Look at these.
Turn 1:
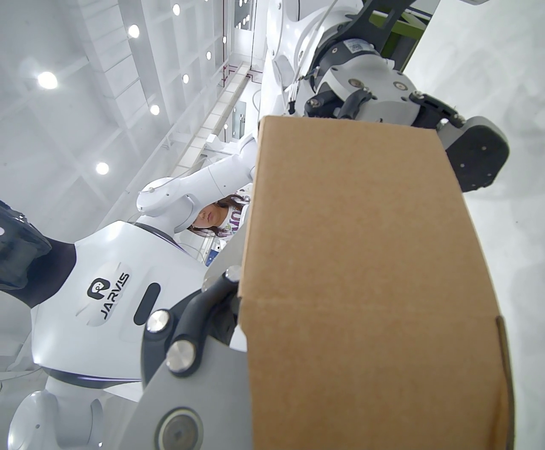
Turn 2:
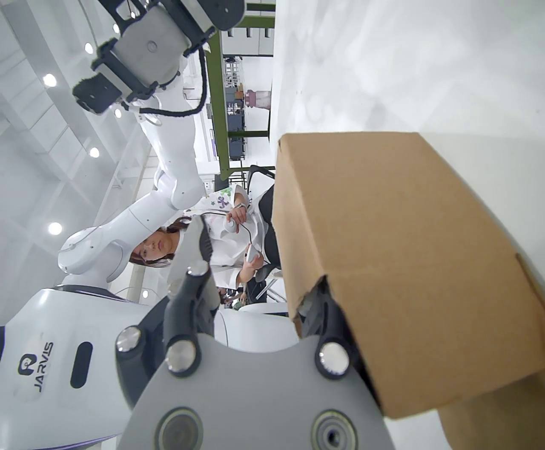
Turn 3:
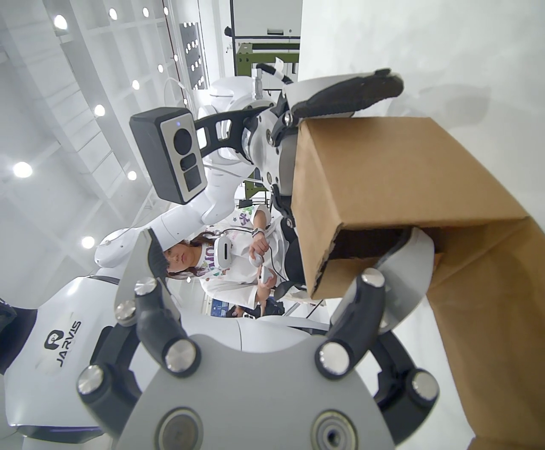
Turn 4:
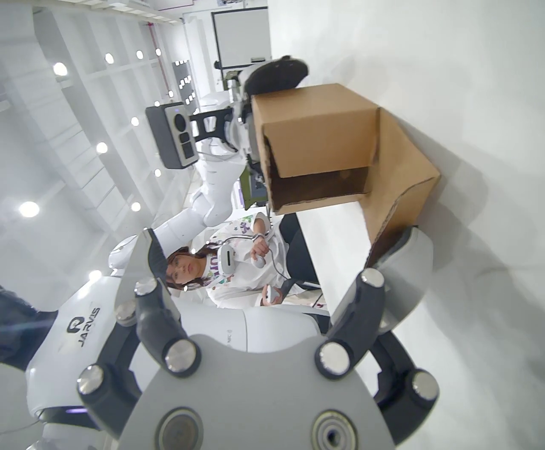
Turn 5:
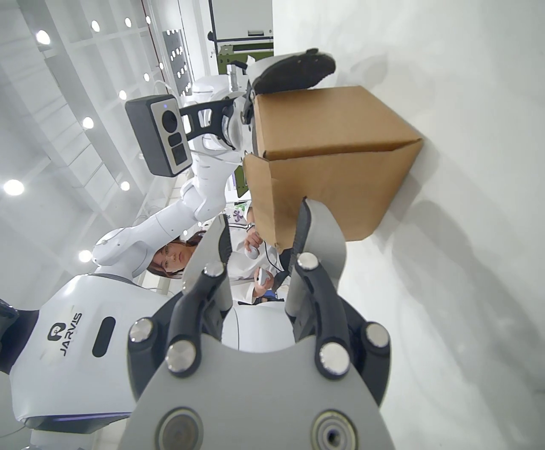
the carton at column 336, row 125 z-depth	0.109 m.
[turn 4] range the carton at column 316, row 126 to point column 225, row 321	0.489 m.
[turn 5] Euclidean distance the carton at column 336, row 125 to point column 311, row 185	0.036 m.
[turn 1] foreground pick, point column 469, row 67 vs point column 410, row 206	Point column 410, row 206.
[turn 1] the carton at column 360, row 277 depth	0.060 m.
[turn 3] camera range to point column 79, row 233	3.938 m.
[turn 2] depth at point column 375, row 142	0.105 m.
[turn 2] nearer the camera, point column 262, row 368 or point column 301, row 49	Point column 262, row 368.
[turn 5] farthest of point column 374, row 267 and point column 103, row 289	Point column 103, row 289.
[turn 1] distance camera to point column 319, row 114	0.153 m.
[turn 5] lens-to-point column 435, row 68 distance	0.088 m.
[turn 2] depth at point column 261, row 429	0.045 m.
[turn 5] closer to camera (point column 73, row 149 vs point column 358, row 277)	Point column 358, row 277.
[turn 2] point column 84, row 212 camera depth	4.182 m.
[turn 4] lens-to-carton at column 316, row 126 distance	0.133 m.
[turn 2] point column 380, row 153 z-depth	0.100 m.
